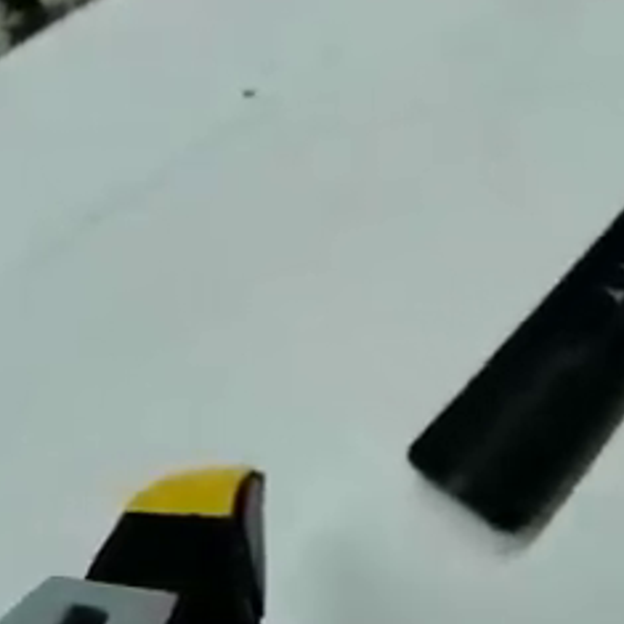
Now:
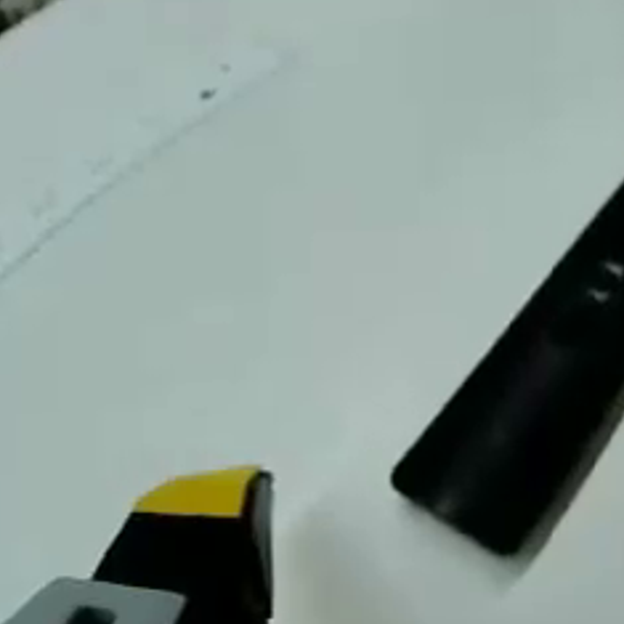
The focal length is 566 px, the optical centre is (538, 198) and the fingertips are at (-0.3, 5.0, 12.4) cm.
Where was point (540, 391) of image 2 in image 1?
[552, 380]
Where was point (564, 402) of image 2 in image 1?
[574, 390]
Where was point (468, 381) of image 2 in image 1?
[485, 368]
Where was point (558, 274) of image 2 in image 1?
[577, 272]
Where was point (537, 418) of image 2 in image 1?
[548, 404]
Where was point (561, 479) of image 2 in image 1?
[568, 462]
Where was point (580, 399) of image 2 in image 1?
[589, 389]
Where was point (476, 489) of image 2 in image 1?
[486, 469]
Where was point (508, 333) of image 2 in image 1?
[525, 324]
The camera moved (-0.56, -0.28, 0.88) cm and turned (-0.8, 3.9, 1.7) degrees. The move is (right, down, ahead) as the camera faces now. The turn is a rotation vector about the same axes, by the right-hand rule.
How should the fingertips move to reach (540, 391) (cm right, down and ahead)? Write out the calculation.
Match in image 1: (552, 380)
Lens distortion: small
Corrected for the turn = (552, 380) rotated by (0.8, -3.9, -1.7) degrees = (519, 371)
Shift in x = 519 − 540 = -21 px
Pixels from centre = 519 − 538 = -19 px
Depth = (focal length × move right − pixels from centre × move ahead) / shift = (566 × (-0.56) − (-19) × 0.88) / (-21) = (-316.96 − (-16.72)) / (-21) = -300.24 / (-21) = 14.3 cm
Right of the camera ≈ 0.1 cm
Down from the camera ≈ 5.1 cm
Offset = (right, down, depth) − fingertips = (0.1, 5.1, 14.3) − (-0.3, 5.0, 12.4) = (0.4, 0.1, 1.9) cm
Between the fingers? no
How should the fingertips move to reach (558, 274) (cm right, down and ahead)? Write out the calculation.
Match in image 1: (577, 272)
Lens distortion: small
Corrected for the turn = (577, 272) rotated by (0.8, -3.9, -1.7) degrees = (540, 263)
Shift in x = 540 − 558 = -18 px
Pixels from centre = 540 − 538 = 2 px
Depth = (focal length × move right − pixels from centre × move ahead) / shift = (566 × (-0.56) − 2 × 0.88) / (-18) = (-316.96 − 1.76) / (-18) = -318.72 / (-18) = 17.7 cm
Right of the camera = (x − centre x) × depth / focal length = (558 − 538) × 17.7 / 566 = 0.6 cm
Down from the camera = (y − centre y) × depth / focal length = (274 − 198) × 17.7 / 566 = 2.4 cm
Offset = (right, down, depth) − fingertips = (0.6, 2.4, 17.7) − (-0.3, 5.0, 12.4) = (0.9, -2.6, 5.3) cm
Between the fingers? no
